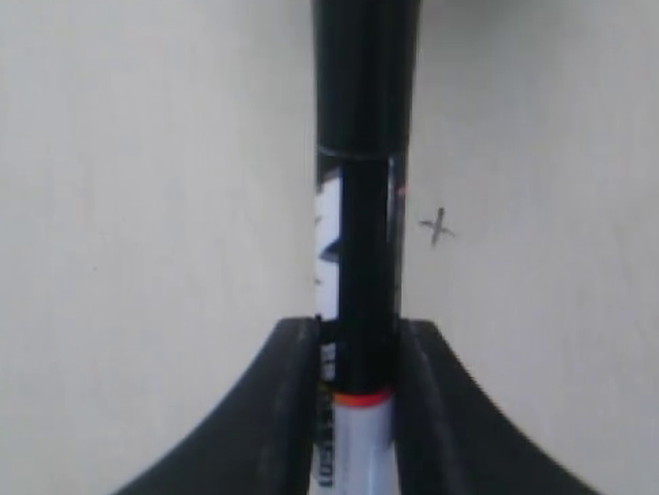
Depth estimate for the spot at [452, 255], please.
About 153mm.
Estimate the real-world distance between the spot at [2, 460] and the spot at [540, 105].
About 171mm.
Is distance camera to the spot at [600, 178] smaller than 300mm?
Yes.
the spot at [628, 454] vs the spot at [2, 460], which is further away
The spot at [2, 460].
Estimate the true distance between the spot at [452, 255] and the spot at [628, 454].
About 67mm.
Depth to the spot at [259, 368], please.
About 98mm.
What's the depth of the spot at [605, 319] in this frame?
About 154mm.
